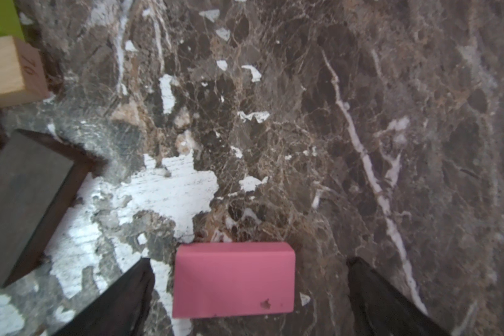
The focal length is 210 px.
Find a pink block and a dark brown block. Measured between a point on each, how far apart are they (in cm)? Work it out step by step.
Pink block: pixel (232, 279), depth ≈ 10.1 cm
Dark brown block: pixel (19, 203), depth ≈ 9.2 cm
Difference across the image ≈ 10.1 cm
Depth difference = 10.1 − 9.2 = 0.9 cm
Distance = √(difference across the image² + depth difference²) = √(10.1² + 0.9²) = 10.1 cm
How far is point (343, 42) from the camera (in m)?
0.134
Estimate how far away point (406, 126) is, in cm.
13.8
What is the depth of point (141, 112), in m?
0.114
